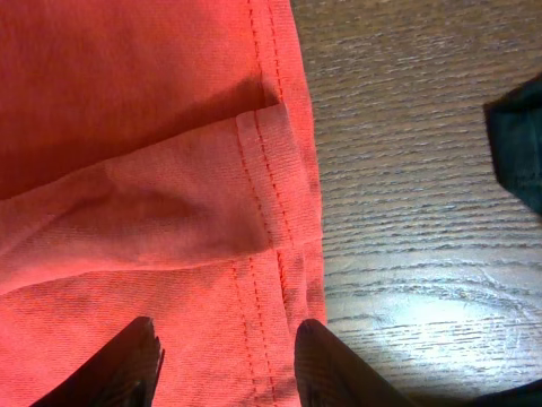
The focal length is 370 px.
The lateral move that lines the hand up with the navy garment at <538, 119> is 0.093 m right.
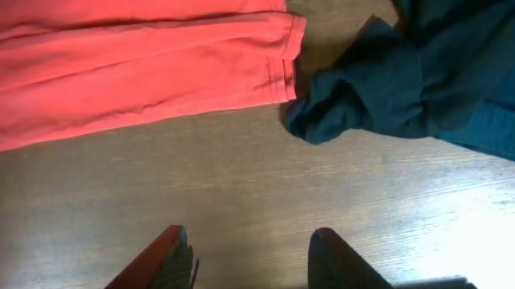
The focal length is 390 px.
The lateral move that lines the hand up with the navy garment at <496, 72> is 0.214 m right.
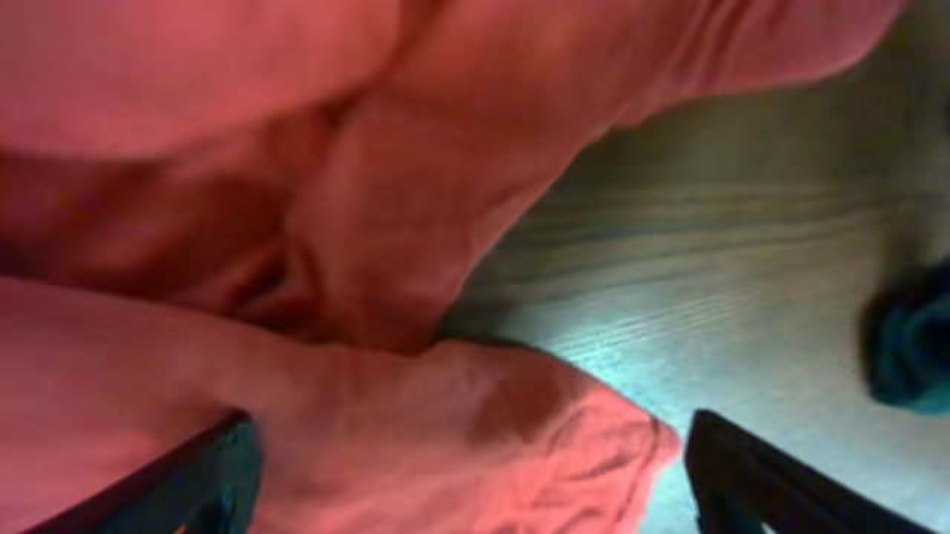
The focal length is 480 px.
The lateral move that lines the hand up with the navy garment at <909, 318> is 0.244 m right.
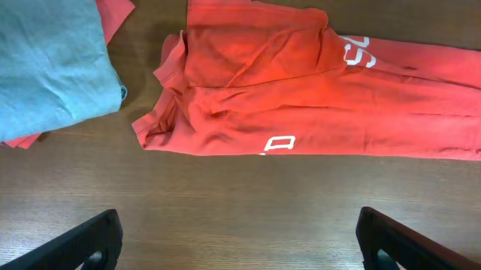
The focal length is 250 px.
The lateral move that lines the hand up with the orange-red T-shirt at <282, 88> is 0.053 m right.
